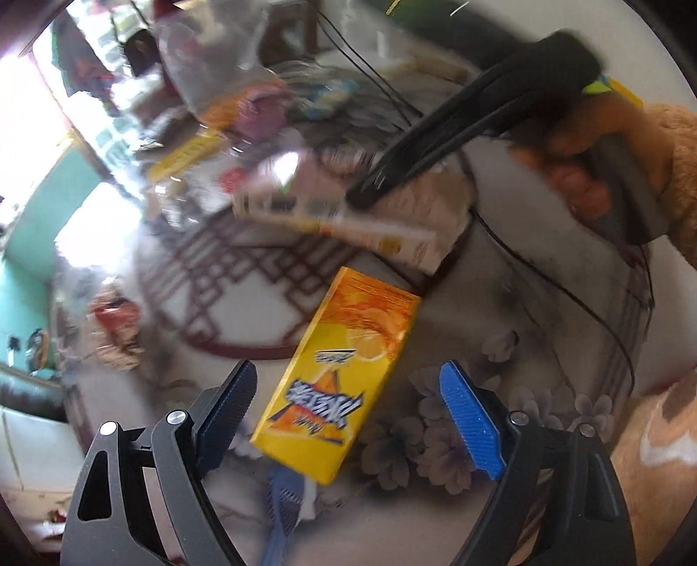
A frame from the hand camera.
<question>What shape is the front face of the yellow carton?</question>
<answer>Rectangular</answer>
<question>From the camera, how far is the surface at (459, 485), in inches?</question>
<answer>6.1</answer>
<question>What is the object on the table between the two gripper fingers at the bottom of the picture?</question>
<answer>A yellow and orange carton</answer>
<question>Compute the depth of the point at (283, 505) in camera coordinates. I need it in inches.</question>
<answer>6.2</answer>
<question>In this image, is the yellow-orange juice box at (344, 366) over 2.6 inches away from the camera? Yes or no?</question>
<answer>yes</answer>
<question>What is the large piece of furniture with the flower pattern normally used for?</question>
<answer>It is normally used for putting things on, such as food and drinks.</answer>
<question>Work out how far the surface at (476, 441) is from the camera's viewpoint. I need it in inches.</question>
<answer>2.8</answer>
